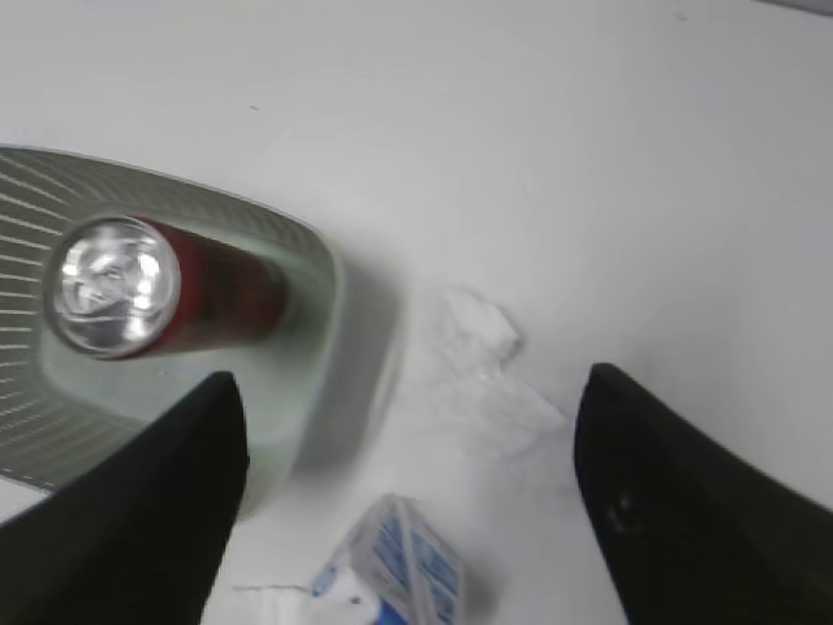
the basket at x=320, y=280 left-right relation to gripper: Left.
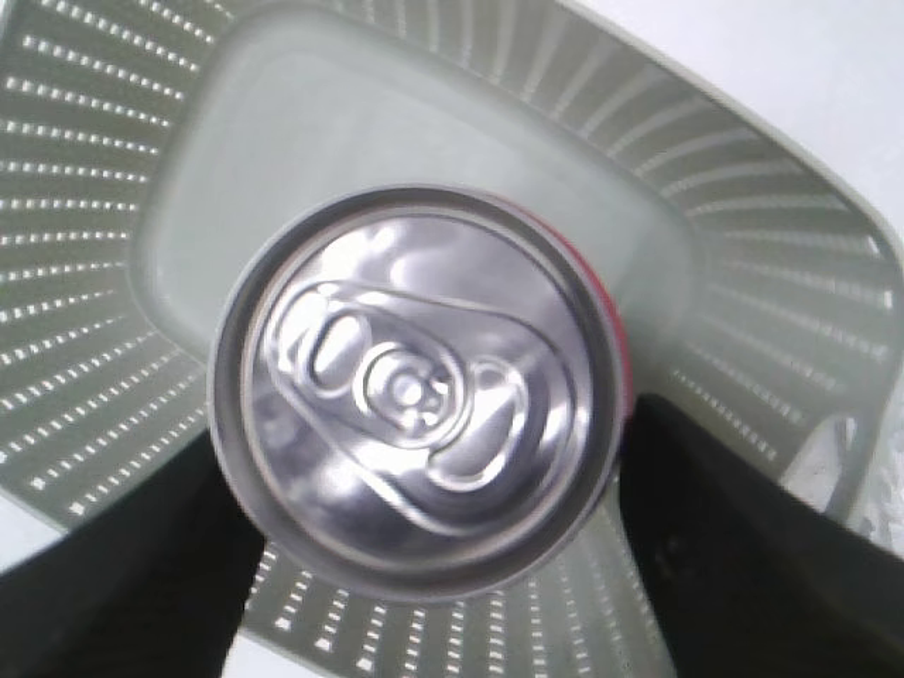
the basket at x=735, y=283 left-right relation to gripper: Right.
